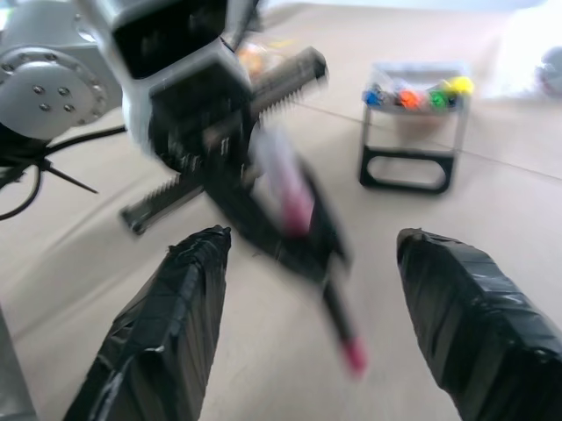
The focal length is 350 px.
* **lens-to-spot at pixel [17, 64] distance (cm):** 17.5
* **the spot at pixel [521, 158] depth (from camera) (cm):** 28.7
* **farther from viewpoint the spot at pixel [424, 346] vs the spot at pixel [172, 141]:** spot at pixel [172, 141]
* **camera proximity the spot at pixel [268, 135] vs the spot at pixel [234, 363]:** spot at pixel [268, 135]
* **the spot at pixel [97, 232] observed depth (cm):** 32.8
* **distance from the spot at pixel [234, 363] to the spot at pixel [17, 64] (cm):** 20.6
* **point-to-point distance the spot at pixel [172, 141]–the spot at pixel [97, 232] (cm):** 22.9
